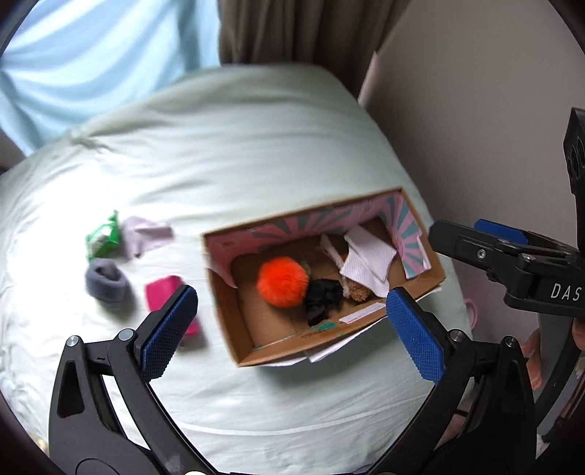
the surface at 459,196 depth (centimetres): 48.7
range offset the surface at 280,60 behind the surface at 135,244 (centimetres): 24.7
the surface at 459,254 depth value (centimetres): 9.7
